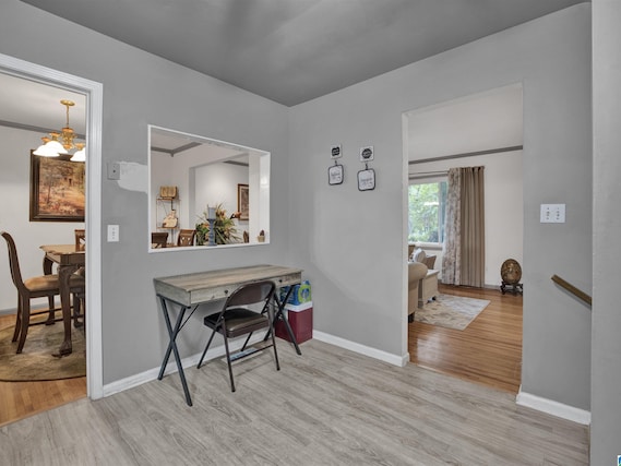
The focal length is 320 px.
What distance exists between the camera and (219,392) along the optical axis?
223cm

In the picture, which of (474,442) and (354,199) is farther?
(354,199)

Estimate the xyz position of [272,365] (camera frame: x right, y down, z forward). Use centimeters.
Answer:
(-33, 112, 268)

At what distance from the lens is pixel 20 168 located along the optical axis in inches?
153

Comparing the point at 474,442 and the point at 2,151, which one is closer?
the point at 474,442

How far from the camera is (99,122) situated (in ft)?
6.83

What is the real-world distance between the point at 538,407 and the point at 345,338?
1.50 meters

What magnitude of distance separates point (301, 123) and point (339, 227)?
3.96 feet

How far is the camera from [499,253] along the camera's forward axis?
6.04 m

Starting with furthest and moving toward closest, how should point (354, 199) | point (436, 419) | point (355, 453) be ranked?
1. point (354, 199)
2. point (436, 419)
3. point (355, 453)

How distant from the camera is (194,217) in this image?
5758 mm

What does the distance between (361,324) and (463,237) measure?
4.25m

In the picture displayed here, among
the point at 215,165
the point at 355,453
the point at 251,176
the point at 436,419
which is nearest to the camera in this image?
the point at 355,453

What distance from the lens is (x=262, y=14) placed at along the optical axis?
6.38 feet

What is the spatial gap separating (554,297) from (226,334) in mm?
2169

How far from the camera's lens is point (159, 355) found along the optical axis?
2.43m

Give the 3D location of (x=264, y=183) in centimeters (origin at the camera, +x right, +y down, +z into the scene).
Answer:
(-49, -52, 334)

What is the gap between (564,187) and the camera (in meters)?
2.04

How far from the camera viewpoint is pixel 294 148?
11.4 feet

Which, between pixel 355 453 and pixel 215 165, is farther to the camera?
pixel 215 165

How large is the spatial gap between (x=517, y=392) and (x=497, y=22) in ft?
8.23

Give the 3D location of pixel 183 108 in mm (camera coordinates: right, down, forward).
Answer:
(-1043, -1019, 2558)

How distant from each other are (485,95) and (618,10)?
1.24 meters
